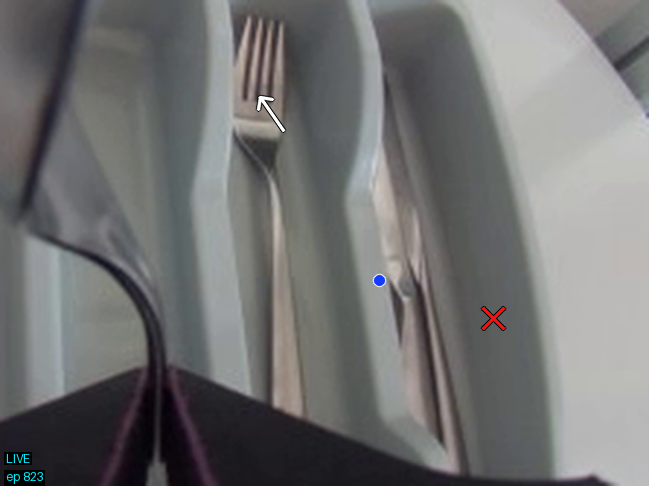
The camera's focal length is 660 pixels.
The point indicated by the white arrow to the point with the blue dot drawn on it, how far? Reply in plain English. Around 3.7 in, point to point.
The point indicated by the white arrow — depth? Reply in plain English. 11.0 in or so.
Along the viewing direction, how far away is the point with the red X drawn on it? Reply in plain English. Maybe 11.1 in.
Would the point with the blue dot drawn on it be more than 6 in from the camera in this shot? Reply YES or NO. YES
